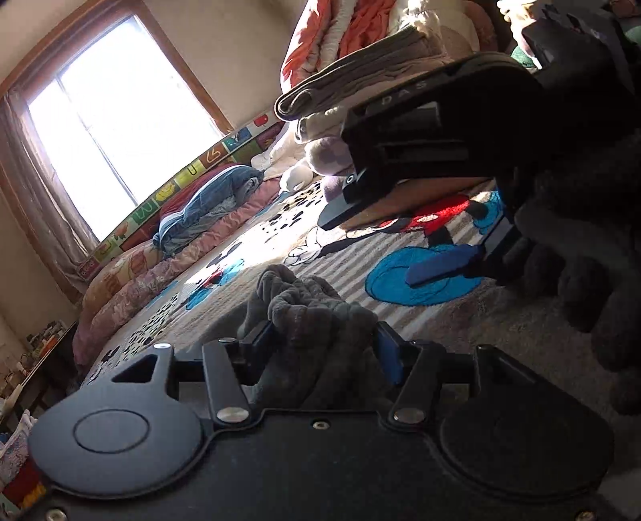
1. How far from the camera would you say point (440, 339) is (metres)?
0.183 m
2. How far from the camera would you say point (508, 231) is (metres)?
0.153 m
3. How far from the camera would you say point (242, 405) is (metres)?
0.064 m
